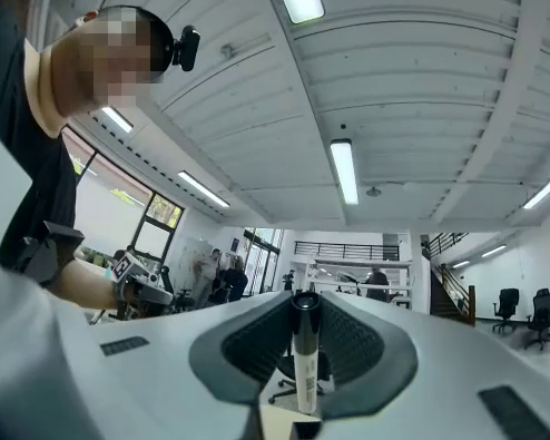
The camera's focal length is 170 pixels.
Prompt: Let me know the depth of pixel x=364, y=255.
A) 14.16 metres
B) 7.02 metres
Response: B

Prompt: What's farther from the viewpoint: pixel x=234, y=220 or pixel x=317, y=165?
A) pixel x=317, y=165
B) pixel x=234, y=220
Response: B

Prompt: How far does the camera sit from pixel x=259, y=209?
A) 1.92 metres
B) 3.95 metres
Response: B

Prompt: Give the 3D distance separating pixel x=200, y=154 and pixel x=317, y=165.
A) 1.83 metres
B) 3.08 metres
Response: A

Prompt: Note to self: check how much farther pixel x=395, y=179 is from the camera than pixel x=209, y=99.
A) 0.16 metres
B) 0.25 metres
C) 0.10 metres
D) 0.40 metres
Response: D

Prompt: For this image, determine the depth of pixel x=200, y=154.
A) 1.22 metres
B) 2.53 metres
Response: B

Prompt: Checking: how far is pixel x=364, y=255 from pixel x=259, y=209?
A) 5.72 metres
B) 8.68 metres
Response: A

